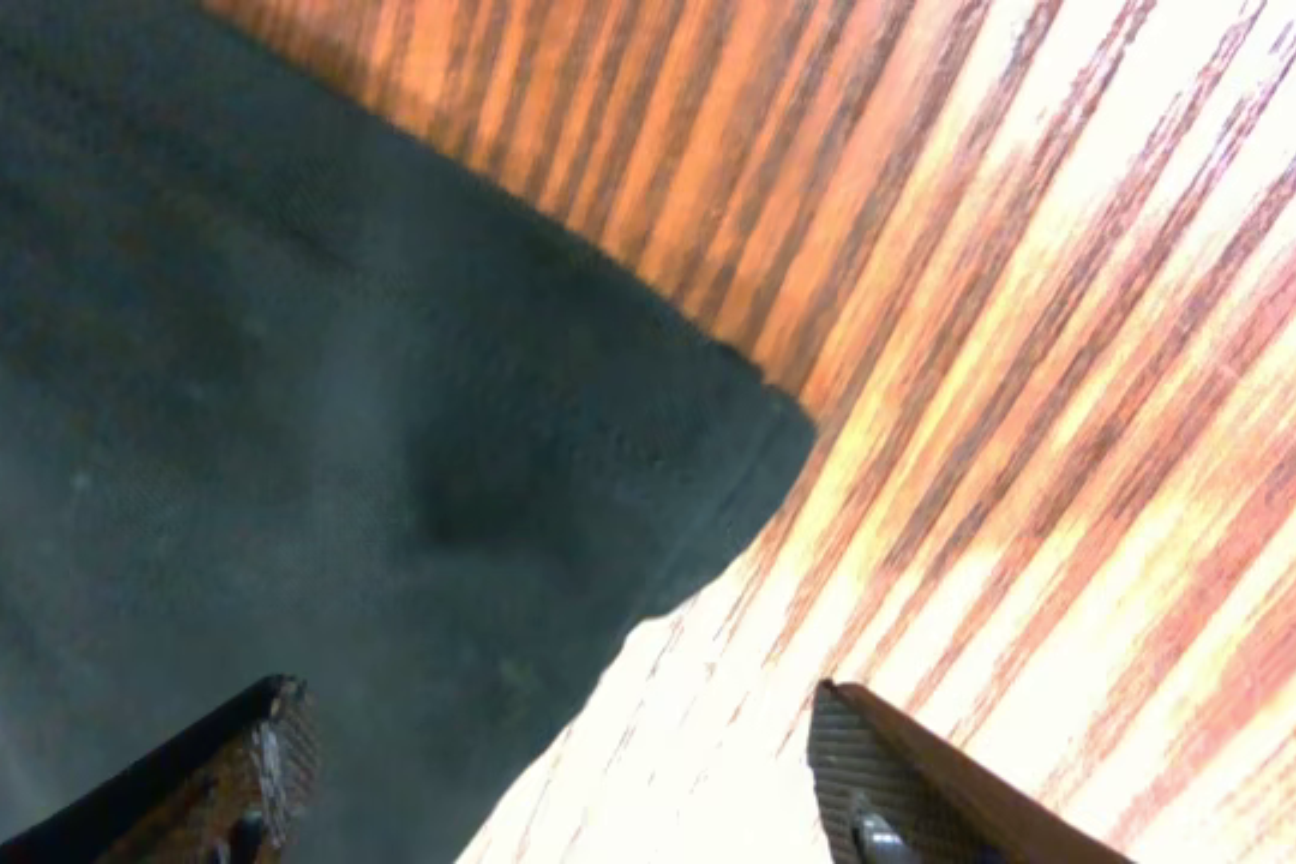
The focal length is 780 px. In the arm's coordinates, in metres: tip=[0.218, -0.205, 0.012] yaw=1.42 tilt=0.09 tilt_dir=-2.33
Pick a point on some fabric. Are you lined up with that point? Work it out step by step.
Fabric: pixel (258, 418)
Where the gripper would land: (570, 629)
Offset right in the picture ≈ -0.043 m
Offset up in the picture ≈ 0.030 m
Picture right, in the arm's axes = (cos(yaw), sin(yaw)) = (cos(1.42), sin(1.42)) = (0.150, 0.989)
Picture up, in the arm's axes = (-sin(yaw), cos(yaw)) = (-0.989, 0.150)
Move = offset right × picture right + offset up × picture up = -0.043 × (0.150, 0.989) + 0.030 × (-0.989, 0.150) = (-0.036, -0.038) m
Target = tip + move = (0.218, -0.205) + (-0.036, -0.038) = (0.182, -0.243) m
Distance to move = √((-0.036)² + (-0.038)²) = 0.052 m
Lined up (within 0.02 m)? 0.052 ≥ 0.02, so no
